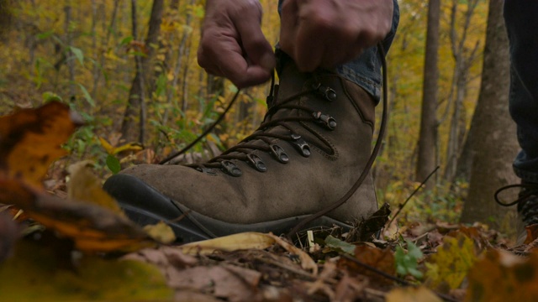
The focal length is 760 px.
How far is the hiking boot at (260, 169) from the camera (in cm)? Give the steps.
Opposite edges: (107, 180), (370, 157)
Physical size ~ 27.7 cm
Size in pixels = sqrt((370 - 107)**2 + (180 - 157)**2) = 264 px
Depth = focal length * physical size / size in pixels = 760 * 27.7 / 264 = 79.7 cm
